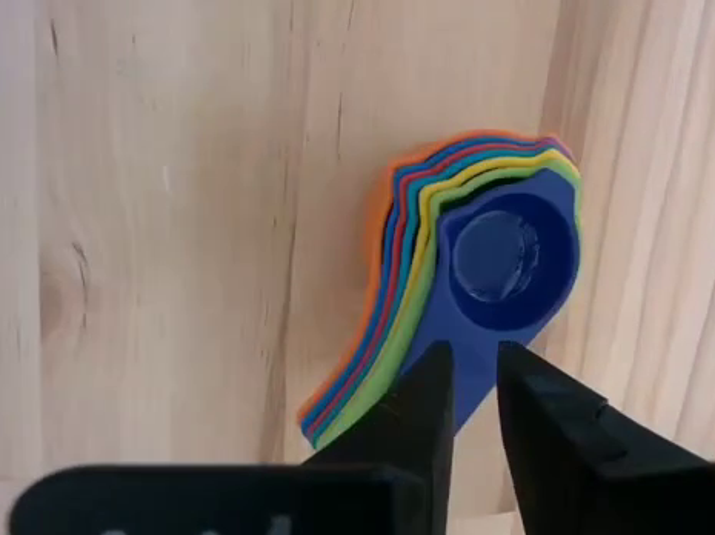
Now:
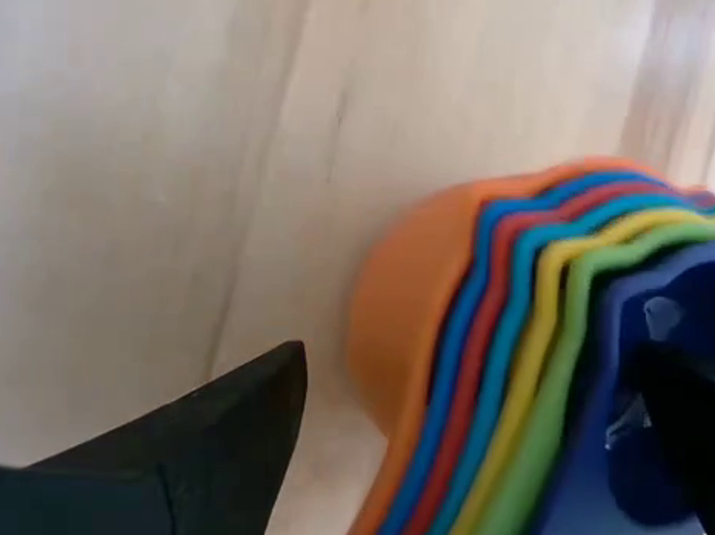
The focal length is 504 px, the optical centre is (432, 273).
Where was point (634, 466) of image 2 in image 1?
[500, 296]
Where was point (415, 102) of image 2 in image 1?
[385, 98]
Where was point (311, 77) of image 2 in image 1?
[318, 98]
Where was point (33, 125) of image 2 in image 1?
[186, 155]
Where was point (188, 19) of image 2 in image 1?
[247, 82]
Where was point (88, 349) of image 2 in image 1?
[228, 264]
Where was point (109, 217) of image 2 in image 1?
[227, 195]
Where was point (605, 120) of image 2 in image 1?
[530, 79]
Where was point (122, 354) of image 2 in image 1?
[244, 265]
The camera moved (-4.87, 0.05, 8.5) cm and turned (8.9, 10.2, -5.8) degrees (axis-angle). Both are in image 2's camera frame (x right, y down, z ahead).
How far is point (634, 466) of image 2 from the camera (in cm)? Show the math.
Match in image 1: (500, 296)
Lens distortion: small
Corrected for the turn = (500, 296) rotated by (-8.9, -10.2, 5.8) degrees = (404, 378)
Disparity in x = 404 - 634 = -230 px
Pixels from centre = 404 - 432 = -28 px
Depth = (focal length * move right - pixels from centre * move ahead) / disparity = (504 * (-4.87) - (-28) * 8.5) / (-230) = (-2454.48 - (-238)) / (-230) = -2216.48 / (-230) = 9.6 cm
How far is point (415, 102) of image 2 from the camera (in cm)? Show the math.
Match in image 1: (385, 98)
Lens distortion: small
Corrected for the turn = (385, 98) rotated by (-8.9, -10.2, 5.8) degrees = (310, 170)
Disparity in x = 310 - 415 = -105 px
Pixels from centre = 310 - 432 = -122 px
Depth = (focal length * move right - pixels from centre * move ahead) / disparity = (504 * (-4.87) - (-122) * 8.5) / (-105) = (-2454.48 - (-1037)) / (-105) = -1417.48 / (-105) = 13.5 cm
